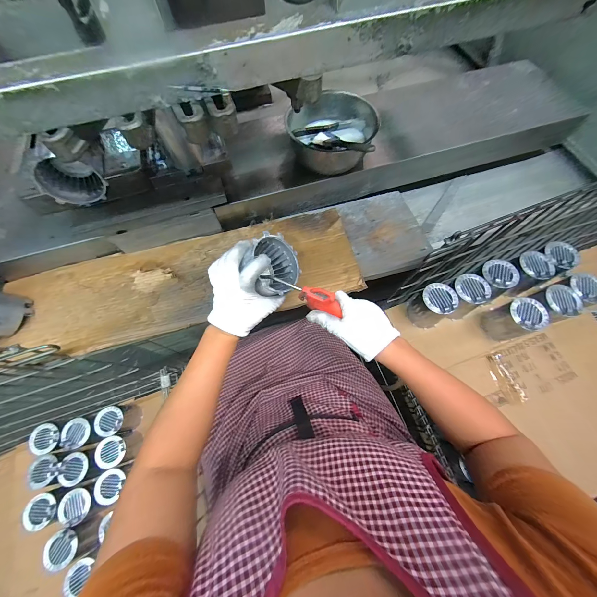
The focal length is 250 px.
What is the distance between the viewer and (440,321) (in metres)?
0.732

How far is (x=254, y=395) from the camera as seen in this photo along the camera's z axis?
1.865 ft

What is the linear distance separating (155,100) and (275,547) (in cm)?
45.0

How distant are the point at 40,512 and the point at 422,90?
156.0cm

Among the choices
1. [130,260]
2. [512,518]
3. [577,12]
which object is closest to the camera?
[512,518]

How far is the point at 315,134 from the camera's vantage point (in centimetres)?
55.5

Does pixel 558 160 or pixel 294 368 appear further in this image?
pixel 558 160

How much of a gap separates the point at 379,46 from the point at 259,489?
51.0 cm

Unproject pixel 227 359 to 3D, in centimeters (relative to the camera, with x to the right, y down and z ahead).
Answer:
(-11.0, 9.4, 39.3)

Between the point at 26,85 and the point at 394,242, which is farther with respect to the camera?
the point at 394,242

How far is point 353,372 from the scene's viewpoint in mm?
552

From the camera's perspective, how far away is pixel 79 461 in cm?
77.2

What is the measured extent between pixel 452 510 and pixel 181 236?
1.896 ft

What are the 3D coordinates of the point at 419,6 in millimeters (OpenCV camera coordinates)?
(132, -319, 276)

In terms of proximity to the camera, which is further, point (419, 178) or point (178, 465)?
point (419, 178)

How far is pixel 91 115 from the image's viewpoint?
275 millimetres

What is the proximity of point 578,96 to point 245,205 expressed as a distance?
930mm

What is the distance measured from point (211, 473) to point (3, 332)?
1.537 ft

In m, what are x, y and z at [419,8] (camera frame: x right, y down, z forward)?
(0.131, -0.314, 0.273)

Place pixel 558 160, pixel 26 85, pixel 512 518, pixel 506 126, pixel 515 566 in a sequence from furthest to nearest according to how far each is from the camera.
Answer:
pixel 558 160
pixel 506 126
pixel 26 85
pixel 512 518
pixel 515 566

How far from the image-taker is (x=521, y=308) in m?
0.629

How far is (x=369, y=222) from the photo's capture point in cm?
57.1

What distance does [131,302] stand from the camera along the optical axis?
0.504m
